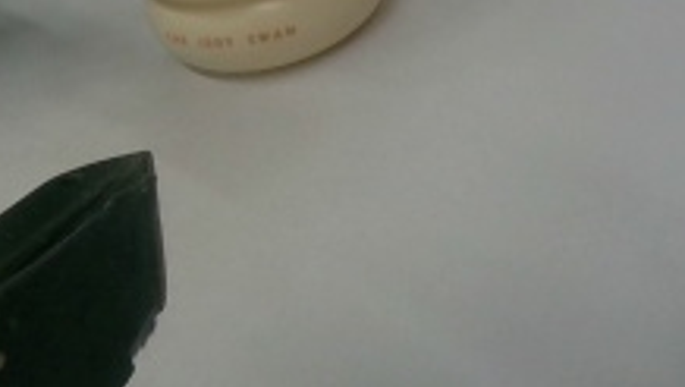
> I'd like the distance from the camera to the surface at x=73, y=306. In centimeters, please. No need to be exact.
7 centimeters.
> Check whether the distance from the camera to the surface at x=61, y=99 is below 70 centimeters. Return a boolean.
True
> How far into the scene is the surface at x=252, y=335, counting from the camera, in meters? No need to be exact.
0.19 meters.
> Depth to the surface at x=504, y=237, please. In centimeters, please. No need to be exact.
19 centimeters.
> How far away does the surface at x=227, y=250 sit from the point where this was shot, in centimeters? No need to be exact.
21 centimeters.
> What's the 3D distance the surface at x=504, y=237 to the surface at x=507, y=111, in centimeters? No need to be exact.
5 centimeters.
